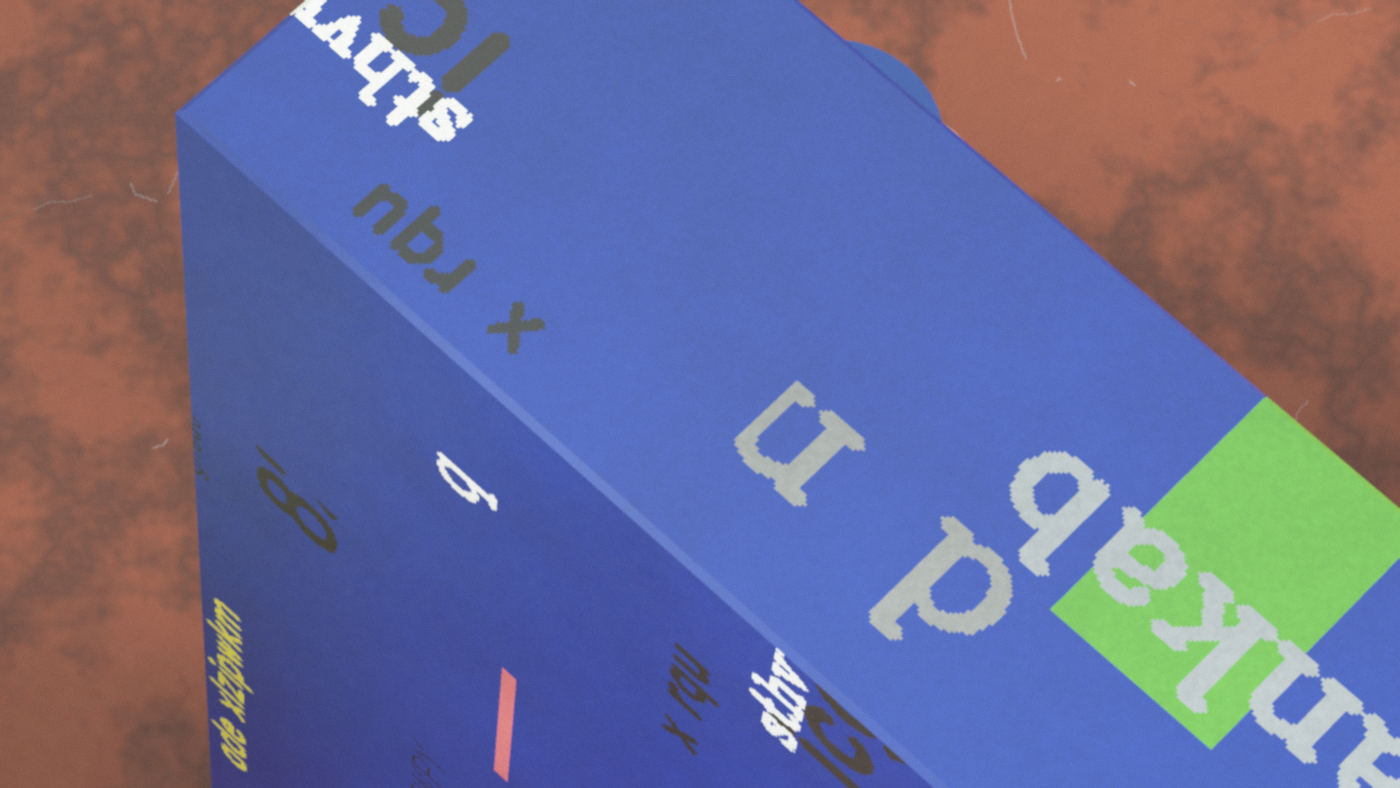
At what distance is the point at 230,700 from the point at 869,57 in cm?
12.8

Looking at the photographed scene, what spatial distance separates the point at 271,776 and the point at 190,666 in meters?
0.13

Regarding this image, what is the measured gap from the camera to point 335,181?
0.53m

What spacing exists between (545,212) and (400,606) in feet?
0.25

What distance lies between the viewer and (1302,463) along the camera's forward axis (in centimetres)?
52.0

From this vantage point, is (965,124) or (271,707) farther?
(965,124)

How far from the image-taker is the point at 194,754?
79.5cm

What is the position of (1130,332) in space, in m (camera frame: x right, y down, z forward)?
(0.044, -0.006, 0.525)

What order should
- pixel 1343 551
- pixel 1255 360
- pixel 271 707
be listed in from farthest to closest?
pixel 1255 360 → pixel 271 707 → pixel 1343 551

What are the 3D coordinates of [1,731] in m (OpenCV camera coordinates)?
(-0.107, 0.052, 0.795)

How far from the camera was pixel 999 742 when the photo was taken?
504mm

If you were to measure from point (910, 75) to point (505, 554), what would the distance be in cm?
17.8

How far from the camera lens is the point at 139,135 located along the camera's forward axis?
0.84m

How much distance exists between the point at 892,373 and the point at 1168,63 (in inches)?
13.70

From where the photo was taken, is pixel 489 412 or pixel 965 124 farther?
pixel 965 124

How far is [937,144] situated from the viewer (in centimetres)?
53.3

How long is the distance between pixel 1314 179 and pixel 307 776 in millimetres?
258

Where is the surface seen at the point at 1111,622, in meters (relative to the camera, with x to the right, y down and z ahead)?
(0.041, 0.023, 0.511)

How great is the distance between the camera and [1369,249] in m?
0.85

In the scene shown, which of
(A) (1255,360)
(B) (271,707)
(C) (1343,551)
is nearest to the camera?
(C) (1343,551)

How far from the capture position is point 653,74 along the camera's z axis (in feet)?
1.75

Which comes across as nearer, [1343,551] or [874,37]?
[1343,551]

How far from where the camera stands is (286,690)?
2.106ft
